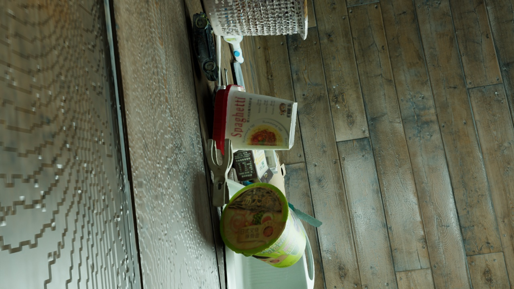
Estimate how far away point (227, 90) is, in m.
0.77
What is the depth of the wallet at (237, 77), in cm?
106.9
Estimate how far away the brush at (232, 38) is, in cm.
99.9
